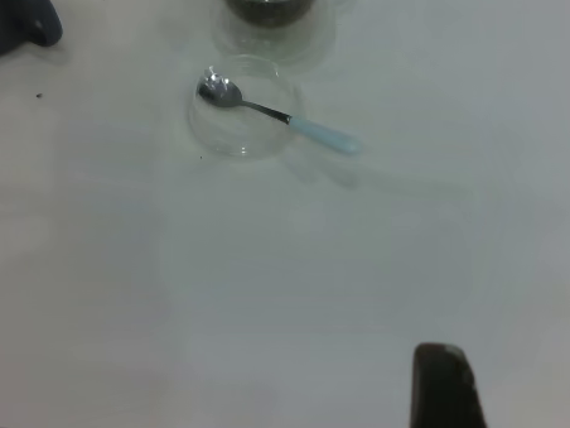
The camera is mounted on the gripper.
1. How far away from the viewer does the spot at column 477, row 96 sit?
569 millimeters
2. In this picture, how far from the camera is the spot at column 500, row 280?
498 millimeters
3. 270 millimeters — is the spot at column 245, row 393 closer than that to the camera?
no
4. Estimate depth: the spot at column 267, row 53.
586 millimeters
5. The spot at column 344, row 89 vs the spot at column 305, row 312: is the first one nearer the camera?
no
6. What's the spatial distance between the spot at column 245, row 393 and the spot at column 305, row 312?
62 millimeters
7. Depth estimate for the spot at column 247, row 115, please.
558 millimeters
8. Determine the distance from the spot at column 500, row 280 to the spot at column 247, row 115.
211 millimeters
